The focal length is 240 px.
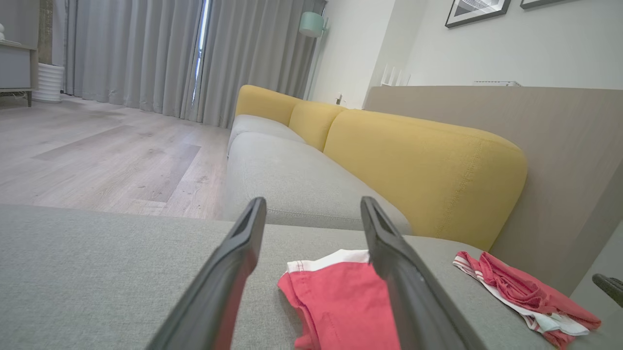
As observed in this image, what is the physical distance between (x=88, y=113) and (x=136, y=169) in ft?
4.946

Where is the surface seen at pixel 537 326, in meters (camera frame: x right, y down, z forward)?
(0.325, 0.204, 0.323)

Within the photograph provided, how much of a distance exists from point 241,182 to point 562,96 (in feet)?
3.519

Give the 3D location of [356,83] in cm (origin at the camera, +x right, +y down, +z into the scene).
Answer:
(39.3, -88.7, 205.7)

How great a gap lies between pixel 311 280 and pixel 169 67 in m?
3.585

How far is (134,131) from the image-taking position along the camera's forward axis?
6.618 feet

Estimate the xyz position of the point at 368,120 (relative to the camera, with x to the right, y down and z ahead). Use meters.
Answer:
(0.302, -0.346, 1.260)

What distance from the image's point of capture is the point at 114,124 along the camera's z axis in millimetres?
2061

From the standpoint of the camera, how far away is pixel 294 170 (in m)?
0.843

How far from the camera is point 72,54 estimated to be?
2.569 meters

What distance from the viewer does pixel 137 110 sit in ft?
9.475

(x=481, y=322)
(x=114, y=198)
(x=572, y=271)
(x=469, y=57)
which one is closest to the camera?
(x=481, y=322)

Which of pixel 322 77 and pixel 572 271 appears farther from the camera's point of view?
pixel 322 77

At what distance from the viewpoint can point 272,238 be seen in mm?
386

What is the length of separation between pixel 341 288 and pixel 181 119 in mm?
3460

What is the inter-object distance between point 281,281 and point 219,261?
0.648 ft

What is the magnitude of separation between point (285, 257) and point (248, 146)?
2.867 ft

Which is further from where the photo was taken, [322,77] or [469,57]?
[322,77]

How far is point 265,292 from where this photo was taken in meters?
0.264

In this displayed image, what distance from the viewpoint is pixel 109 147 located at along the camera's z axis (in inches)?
60.91

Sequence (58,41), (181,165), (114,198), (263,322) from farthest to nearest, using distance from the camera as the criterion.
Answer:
(58,41), (181,165), (114,198), (263,322)

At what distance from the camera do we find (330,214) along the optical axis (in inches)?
25.51

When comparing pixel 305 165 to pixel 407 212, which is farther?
pixel 305 165
